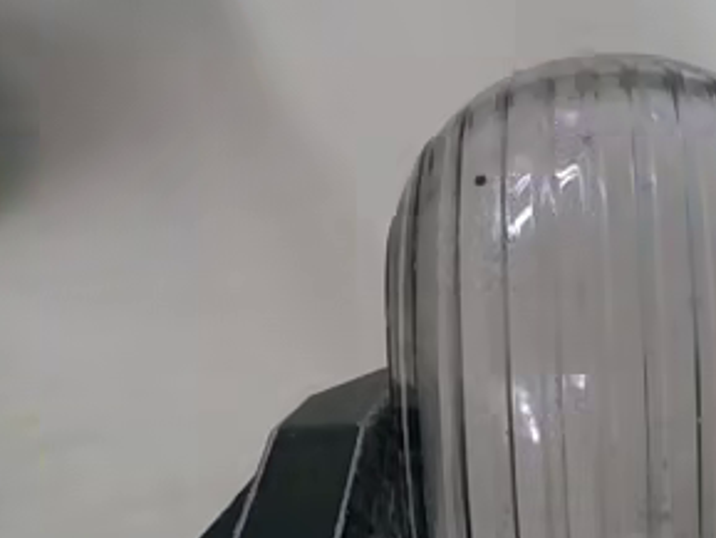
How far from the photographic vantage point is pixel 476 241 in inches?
3.35

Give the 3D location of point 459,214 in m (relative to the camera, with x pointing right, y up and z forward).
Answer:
(0.009, 0.005, 0.087)

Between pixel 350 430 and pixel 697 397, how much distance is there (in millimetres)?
30

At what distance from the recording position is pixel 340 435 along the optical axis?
7.9cm

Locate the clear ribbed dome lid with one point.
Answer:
(625, 383)

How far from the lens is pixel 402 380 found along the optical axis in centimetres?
9.0

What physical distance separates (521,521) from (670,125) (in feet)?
0.124

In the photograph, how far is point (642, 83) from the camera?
8.8 centimetres

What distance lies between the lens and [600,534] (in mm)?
81

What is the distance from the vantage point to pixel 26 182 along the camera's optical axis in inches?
8.67

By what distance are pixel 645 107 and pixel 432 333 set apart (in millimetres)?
28

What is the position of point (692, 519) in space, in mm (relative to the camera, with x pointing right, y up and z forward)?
(29, -22, 80)

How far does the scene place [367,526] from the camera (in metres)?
0.076

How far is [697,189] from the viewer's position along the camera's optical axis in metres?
0.083
